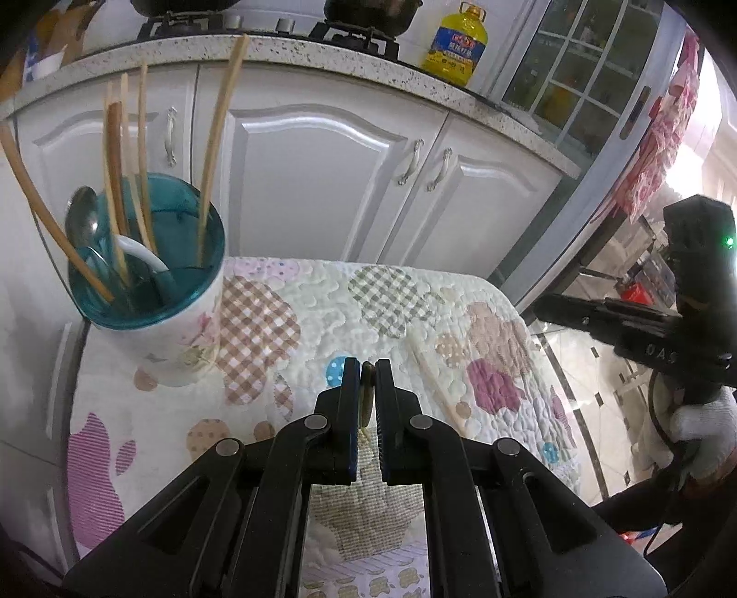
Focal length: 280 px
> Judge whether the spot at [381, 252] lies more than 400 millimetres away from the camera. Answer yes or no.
yes
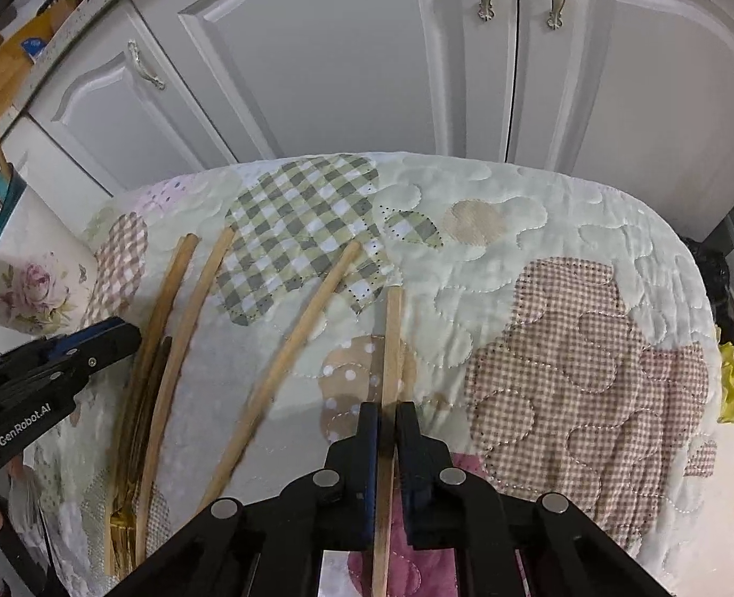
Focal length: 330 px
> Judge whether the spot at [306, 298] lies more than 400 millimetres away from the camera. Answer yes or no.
no
